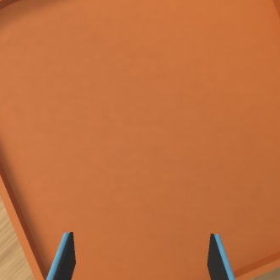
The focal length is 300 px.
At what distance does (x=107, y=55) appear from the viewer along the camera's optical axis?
23.7 cm

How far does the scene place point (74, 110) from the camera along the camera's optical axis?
0.773ft

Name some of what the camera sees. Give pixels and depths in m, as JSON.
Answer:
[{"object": "tray", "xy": [152, 131], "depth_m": 0.239}]

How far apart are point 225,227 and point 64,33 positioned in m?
0.199

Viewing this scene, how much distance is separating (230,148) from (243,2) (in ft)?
0.390

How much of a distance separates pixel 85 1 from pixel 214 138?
0.486ft

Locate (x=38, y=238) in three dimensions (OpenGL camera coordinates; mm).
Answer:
(-78, -76, -233)

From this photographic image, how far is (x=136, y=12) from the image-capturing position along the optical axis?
0.784 feet

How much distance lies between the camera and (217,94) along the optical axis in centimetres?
24.2

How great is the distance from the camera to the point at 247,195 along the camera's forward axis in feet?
0.795

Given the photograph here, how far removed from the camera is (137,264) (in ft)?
0.777

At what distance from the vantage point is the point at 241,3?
0.244 m

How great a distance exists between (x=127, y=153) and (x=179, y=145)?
0.042 m

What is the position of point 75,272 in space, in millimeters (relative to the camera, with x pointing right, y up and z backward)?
(-50, -103, -234)

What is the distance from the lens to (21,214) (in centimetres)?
23.0
